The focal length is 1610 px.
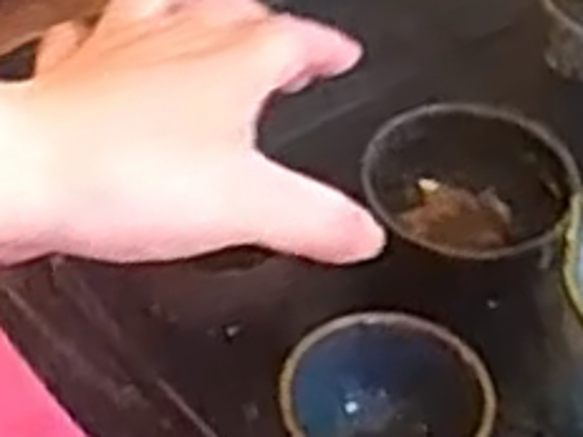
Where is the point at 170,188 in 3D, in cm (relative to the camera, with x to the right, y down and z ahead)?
(-3.3, -0.8, 43.9)

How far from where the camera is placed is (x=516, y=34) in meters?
0.665

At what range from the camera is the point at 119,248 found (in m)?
0.440

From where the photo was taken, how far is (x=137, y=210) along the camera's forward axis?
433 mm

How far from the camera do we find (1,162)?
0.406 metres

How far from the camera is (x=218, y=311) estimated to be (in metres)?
0.534

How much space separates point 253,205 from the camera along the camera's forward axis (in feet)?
1.492

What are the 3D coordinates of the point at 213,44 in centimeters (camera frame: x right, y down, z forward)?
(-2.3, -5.1, 47.6)

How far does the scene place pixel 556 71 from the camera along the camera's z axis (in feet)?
2.110

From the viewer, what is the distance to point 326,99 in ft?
2.065

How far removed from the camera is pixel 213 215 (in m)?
0.448
